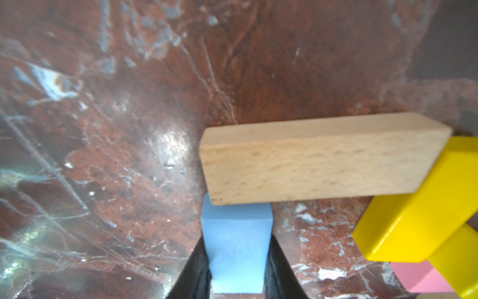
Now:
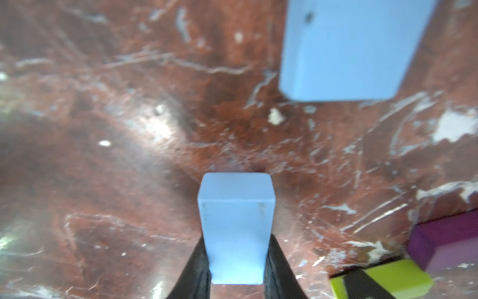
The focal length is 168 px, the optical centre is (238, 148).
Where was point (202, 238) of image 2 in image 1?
on the gripper
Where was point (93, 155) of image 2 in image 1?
[122, 281]
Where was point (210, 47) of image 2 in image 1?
[179, 252]
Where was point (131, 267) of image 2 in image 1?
out of view
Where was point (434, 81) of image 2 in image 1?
[304, 260]
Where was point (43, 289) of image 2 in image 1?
out of view
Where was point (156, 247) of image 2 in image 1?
out of view
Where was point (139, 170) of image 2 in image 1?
[146, 287]
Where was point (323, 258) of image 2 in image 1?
out of view
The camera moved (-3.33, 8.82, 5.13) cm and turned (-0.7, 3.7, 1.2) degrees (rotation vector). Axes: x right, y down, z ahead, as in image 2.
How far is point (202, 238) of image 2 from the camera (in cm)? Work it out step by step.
Match in image 1: it moves with the camera, so can't triangulate
Depth by eye ≈ 8.6 cm
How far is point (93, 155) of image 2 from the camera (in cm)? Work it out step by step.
Match in image 1: (122, 281)
Lens distortion: small, but non-square pixels can throw off triangulation
Depth by eye ≈ 6.5 cm
